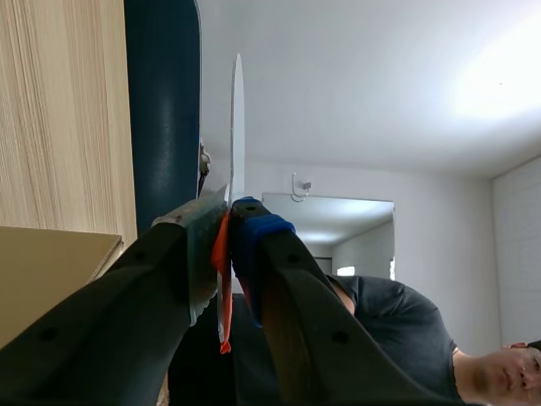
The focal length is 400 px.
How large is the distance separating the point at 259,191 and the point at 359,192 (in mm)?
647

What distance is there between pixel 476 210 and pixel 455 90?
1152 mm

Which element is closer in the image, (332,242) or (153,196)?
(153,196)

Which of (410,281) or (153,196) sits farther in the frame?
(410,281)

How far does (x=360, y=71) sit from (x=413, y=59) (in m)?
0.20

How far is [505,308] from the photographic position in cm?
234.4

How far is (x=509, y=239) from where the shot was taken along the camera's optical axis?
236.4 cm

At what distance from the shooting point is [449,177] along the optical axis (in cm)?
257.8

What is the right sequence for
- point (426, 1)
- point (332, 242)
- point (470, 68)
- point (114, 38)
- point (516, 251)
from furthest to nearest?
1. point (332, 242)
2. point (516, 251)
3. point (470, 68)
4. point (426, 1)
5. point (114, 38)

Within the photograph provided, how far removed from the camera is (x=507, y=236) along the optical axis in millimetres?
2387

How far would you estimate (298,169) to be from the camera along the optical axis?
260.3 centimetres

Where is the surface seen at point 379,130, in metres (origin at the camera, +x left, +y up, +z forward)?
(-0.564, 0.376, 2.060)

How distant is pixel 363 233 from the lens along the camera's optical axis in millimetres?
2924

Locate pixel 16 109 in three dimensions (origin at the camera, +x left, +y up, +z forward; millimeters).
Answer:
(180, 66, 275)

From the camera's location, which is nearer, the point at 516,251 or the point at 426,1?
the point at 426,1

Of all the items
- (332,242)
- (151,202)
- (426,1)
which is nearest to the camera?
(151,202)

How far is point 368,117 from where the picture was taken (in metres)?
1.94

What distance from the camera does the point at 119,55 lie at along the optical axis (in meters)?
0.46

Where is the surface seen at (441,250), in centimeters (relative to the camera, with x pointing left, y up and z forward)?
(-107.6, -30.2, 248.8)

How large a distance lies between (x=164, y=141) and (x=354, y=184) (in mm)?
2126

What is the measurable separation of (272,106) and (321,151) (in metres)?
0.58

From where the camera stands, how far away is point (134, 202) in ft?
1.81

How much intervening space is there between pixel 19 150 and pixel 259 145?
211.2cm
